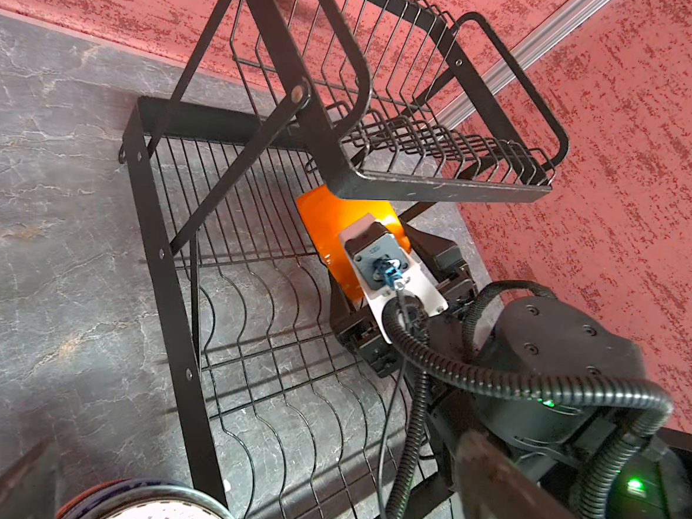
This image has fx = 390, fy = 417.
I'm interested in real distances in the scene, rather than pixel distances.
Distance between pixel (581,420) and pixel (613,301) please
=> 23.4 inches.
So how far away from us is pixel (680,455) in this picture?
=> 11.1 inches.
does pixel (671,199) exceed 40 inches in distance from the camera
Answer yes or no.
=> No.
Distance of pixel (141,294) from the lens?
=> 13.3 inches.
